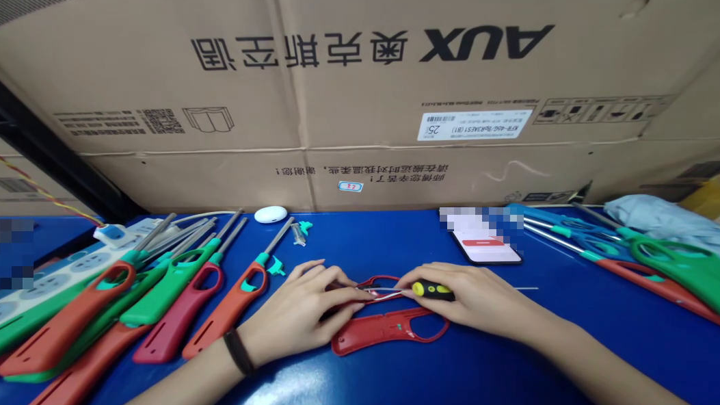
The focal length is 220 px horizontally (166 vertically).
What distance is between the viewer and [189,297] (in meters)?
0.25

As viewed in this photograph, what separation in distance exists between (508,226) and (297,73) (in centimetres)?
41.9

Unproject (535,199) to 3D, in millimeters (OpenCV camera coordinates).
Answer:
(347, -8, 469)

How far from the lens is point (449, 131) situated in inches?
12.91

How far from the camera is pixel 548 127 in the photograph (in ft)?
1.11

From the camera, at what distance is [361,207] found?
443 millimetres

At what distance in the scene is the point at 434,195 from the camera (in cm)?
43.0

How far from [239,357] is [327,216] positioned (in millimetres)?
296

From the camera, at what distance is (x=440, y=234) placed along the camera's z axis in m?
0.39

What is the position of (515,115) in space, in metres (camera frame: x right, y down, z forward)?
(0.209, -0.156, 0.320)

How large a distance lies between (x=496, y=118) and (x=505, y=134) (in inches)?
1.49

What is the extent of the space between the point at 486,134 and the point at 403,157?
12.2cm

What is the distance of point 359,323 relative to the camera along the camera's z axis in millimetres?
236

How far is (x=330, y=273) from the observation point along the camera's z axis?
245 millimetres

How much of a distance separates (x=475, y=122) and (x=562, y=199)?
328mm

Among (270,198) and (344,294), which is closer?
(344,294)

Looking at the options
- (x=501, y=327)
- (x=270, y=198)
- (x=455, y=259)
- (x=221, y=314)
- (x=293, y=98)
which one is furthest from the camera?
(x=270, y=198)

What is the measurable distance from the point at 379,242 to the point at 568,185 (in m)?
0.40

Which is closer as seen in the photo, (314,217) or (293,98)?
(293,98)

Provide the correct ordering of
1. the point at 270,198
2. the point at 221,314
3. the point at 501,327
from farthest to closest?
the point at 270,198
the point at 221,314
the point at 501,327

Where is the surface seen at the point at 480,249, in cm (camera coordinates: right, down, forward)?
(18.2, 9.6, 35.0)

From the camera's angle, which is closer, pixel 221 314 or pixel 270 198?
pixel 221 314

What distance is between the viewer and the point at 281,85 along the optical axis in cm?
27.0
